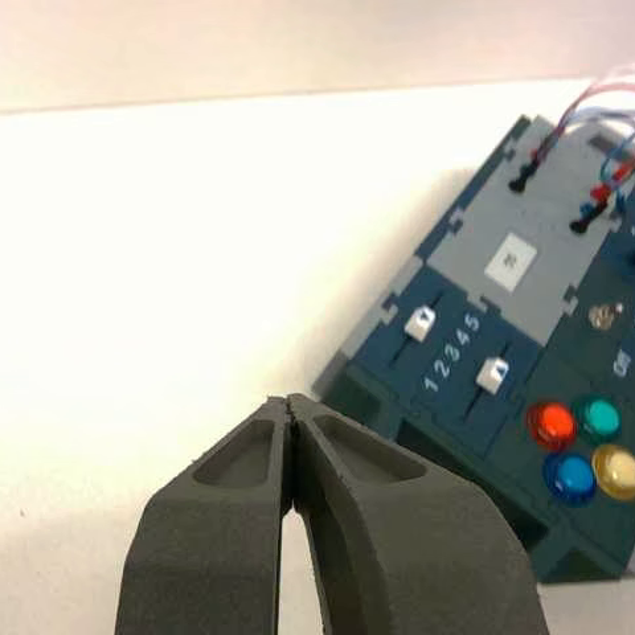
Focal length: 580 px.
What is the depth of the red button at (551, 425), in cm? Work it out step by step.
True size ≈ 3.0 cm
Edges: (541, 403), (563, 448)
Size in pixels = √((563 - 541)² + (448 - 403)²) = 50 px
Distance = focal length · true size / size in pixels = 580 · 3.0 / 50 = 34.8 cm
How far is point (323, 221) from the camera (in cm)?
52.1
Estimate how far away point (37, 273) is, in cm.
45.9
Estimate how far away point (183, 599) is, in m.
0.069
